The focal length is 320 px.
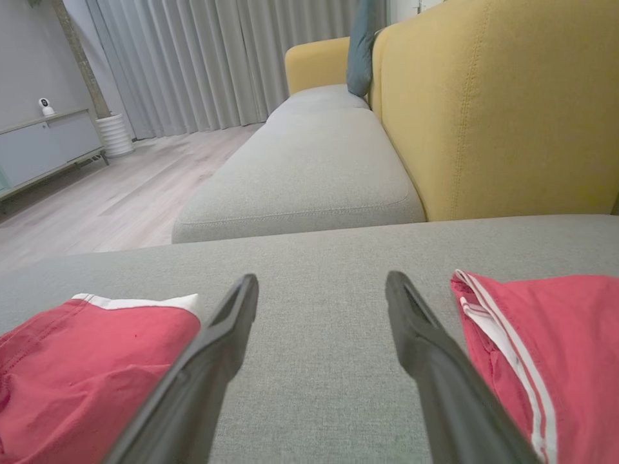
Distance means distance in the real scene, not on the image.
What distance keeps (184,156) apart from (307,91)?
1196 millimetres

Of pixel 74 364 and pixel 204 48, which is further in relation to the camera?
pixel 204 48

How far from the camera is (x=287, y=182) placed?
2.430 feet

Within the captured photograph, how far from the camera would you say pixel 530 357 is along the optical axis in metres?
0.206

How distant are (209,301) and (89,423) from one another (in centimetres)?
17.0

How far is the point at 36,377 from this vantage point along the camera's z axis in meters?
0.226

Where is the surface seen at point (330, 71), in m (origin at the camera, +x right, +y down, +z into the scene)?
(0.169, -1.275, 2.629)

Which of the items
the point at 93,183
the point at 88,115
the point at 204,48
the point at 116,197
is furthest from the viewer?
the point at 204,48

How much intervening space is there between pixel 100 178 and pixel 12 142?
22.95 inches

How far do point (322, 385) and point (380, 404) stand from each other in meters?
0.047

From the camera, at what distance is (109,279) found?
1.467 ft

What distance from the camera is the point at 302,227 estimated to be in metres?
0.654

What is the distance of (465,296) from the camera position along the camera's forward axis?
0.896ft

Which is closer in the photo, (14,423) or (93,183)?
(14,423)

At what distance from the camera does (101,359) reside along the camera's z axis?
9.21 inches

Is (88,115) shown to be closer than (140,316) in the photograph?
No

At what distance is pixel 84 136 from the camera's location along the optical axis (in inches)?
108.38

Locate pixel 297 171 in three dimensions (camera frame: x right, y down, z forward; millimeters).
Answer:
(-28, -146, 781)

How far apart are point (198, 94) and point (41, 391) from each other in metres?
3.996

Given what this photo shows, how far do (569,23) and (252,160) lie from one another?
2.356 ft

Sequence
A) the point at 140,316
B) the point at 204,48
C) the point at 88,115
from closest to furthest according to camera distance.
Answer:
the point at 140,316 → the point at 88,115 → the point at 204,48

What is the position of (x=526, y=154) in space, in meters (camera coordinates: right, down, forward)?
(0.343, -0.122, 0.498)

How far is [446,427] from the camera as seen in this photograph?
61 millimetres
